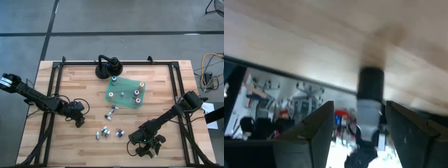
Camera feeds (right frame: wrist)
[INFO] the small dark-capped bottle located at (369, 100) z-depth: 4 in.
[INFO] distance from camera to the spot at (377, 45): 3 in.
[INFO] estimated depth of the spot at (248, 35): 4 in.
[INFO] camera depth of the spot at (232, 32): 4 in.
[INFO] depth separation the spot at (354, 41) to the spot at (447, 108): 4 in.
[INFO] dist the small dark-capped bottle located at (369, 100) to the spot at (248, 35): 3 in.
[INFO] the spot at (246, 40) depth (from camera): 4 in.
